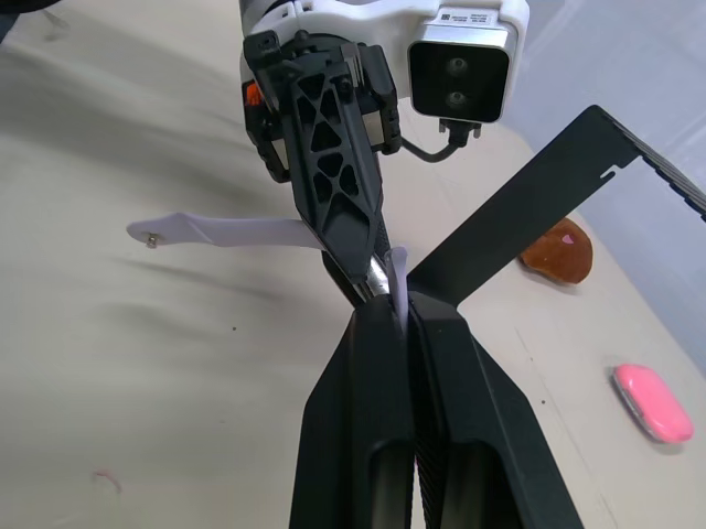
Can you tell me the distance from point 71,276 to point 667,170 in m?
0.26

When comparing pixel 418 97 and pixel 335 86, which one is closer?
pixel 335 86

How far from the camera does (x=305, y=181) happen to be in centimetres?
13.3

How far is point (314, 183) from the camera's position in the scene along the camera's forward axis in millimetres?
130

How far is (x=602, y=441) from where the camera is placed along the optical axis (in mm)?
341

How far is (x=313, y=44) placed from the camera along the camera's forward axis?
0.16 metres

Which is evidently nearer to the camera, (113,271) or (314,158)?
(314,158)

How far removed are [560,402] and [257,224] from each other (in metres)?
0.30

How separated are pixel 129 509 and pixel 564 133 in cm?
24.3

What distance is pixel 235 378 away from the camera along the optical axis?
20.0 cm

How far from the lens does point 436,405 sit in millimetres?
63

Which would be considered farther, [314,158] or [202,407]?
[202,407]

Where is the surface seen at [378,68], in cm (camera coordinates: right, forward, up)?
(0.9, 16.2, 7.2)

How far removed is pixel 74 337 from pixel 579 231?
51.3 centimetres

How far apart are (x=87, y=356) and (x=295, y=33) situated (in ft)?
0.49

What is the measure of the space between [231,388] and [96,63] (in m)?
0.25

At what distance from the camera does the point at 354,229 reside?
0.12 m

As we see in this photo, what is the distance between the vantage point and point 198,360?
195 millimetres

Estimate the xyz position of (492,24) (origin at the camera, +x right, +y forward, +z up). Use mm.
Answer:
(52, 162, 89)

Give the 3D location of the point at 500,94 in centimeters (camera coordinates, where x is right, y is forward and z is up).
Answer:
(6.1, 17.8, 6.9)

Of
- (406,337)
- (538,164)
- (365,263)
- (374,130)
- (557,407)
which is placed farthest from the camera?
(557,407)

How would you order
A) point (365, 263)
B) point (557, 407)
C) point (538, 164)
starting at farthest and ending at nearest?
1. point (557, 407)
2. point (538, 164)
3. point (365, 263)

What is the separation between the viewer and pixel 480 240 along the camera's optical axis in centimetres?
26.6
